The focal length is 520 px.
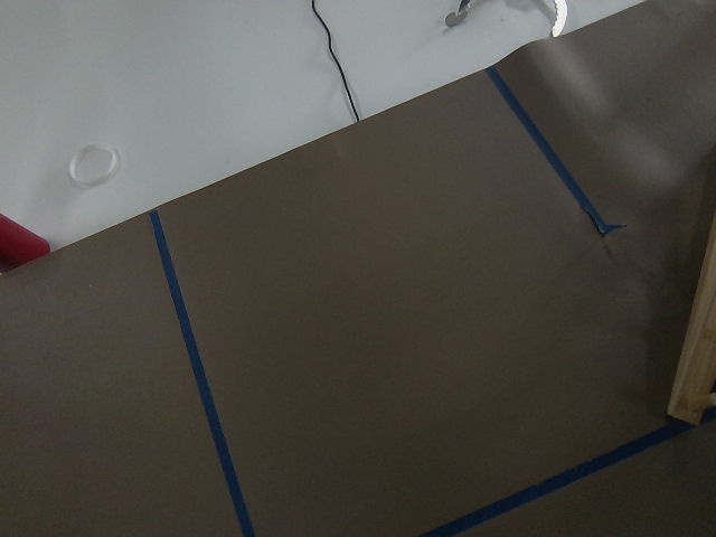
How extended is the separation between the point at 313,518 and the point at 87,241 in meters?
0.375

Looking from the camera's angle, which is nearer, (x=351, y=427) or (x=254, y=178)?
(x=351, y=427)

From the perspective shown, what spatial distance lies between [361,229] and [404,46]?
13.71 inches

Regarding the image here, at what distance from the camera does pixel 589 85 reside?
0.544 metres

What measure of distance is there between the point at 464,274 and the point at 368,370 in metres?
0.127

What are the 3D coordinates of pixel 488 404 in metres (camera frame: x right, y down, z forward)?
(0.112, 0.115, 0.445)

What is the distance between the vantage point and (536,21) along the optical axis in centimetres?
71.1

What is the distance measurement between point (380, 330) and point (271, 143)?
1.121 feet

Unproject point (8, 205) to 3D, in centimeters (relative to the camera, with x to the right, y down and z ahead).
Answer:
(-48.5, -9.1, 71.7)

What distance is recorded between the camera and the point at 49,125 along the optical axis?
0.758 metres

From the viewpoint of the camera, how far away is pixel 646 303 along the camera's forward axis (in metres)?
0.456

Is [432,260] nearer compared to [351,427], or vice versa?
[351,427]

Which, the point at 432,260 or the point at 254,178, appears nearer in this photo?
the point at 432,260

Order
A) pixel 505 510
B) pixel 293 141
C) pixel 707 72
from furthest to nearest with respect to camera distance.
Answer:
pixel 293 141
pixel 707 72
pixel 505 510

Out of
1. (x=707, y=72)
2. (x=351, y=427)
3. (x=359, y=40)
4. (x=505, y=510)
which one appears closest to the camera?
(x=505, y=510)

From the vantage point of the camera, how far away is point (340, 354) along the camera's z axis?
1.566ft

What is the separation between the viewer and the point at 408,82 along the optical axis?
27.67 inches

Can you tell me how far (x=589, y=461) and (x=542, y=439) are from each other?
0.128ft

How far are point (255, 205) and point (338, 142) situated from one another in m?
0.112

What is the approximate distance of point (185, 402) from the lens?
0.481 m

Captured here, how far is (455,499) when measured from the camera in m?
0.423

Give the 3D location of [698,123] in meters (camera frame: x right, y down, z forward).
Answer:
(0.337, -0.146, 0.512)

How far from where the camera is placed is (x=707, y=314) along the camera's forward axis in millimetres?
420
